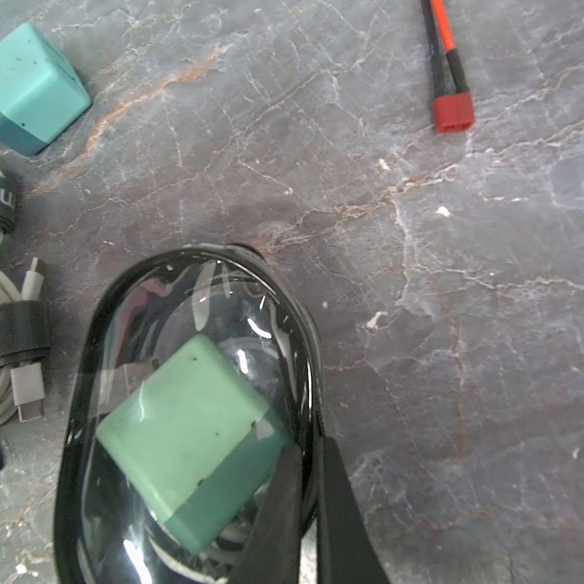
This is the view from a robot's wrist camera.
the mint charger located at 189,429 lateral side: Left.
